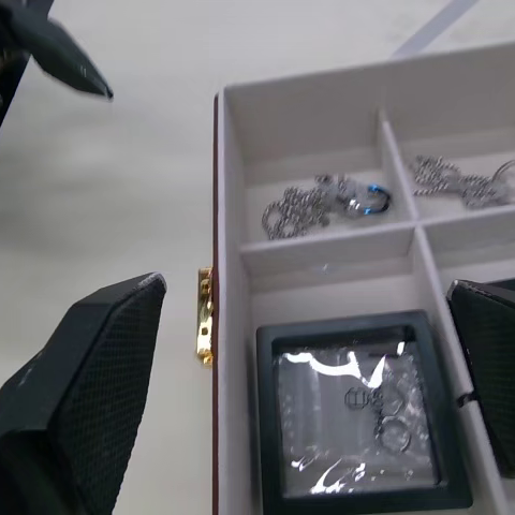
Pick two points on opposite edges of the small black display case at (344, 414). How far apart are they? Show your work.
Physical size ≈ 7.0 cm
Edge pixels: (260, 419), (455, 408)
Apparent size = √((455 - 260)² + (419 - 408)²) = 195 px
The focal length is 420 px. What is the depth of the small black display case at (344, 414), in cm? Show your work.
Depth = focal length × physical size / apparent size = 420 × 7.0 / 195 = 15.1 cm
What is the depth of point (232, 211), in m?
0.180
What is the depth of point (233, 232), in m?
0.177
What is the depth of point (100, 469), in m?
0.067
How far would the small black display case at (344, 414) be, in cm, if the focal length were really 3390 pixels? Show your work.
Depth = focal length × physical size / apparent size = 3390 × 7.0 / 195 = 121.7 cm
